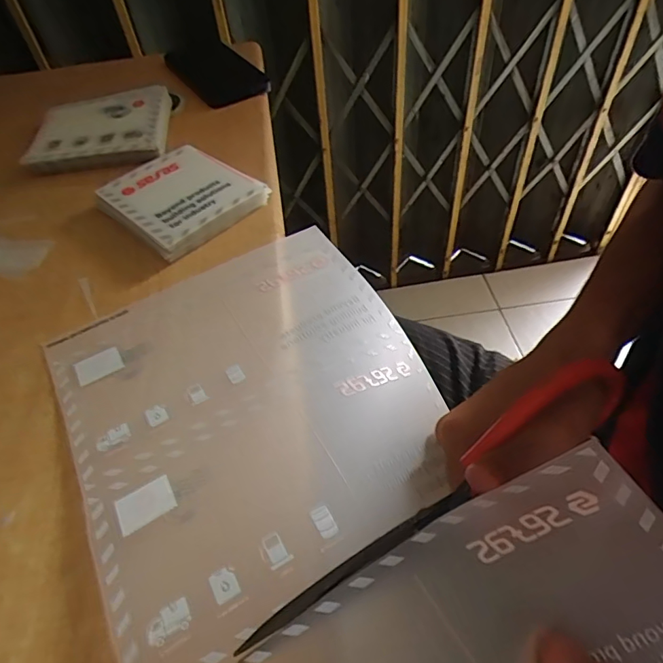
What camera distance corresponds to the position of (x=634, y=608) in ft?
0.58

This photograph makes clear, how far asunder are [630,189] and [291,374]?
1.31 metres

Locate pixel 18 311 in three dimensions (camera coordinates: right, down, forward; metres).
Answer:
(-0.222, -0.014, 0.343)

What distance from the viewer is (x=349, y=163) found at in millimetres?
1080

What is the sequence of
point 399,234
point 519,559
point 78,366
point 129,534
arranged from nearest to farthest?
point 519,559 → point 129,534 → point 78,366 → point 399,234

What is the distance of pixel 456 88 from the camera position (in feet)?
3.27

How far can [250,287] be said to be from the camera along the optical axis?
346 millimetres

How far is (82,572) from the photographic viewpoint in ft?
0.76

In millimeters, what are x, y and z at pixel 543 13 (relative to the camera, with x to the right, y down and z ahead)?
(402, -603, 918)

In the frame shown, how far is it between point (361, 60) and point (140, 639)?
1115 millimetres

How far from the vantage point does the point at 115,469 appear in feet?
0.85

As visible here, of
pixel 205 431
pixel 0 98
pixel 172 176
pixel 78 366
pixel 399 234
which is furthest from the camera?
pixel 399 234

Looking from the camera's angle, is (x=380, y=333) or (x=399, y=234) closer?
(x=380, y=333)

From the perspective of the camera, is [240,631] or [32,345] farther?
[32,345]

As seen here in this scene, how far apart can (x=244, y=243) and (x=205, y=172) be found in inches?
3.03

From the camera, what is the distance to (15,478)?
0.869 feet

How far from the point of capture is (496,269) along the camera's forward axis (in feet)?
4.61

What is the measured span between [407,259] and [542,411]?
4.068 feet

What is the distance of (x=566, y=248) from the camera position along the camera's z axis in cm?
145.4

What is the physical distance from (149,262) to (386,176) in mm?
865

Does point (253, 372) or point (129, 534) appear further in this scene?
point (253, 372)

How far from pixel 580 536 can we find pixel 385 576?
0.257 ft

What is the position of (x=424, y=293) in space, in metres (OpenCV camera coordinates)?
(0.262, -0.107, 1.368)
